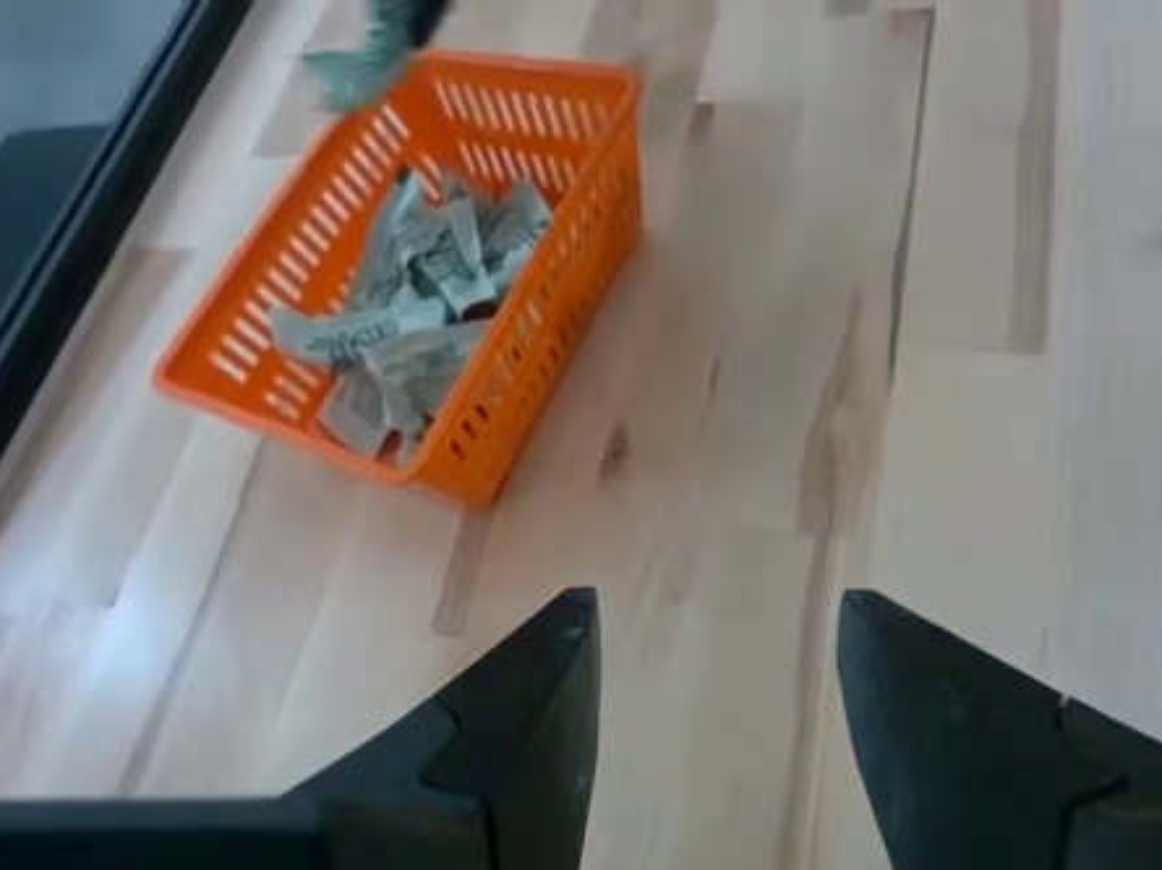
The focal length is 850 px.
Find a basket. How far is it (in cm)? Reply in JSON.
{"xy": [494, 116], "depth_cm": 30.6}
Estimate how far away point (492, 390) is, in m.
0.25
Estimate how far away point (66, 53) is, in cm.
222.0
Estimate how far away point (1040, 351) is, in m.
0.25
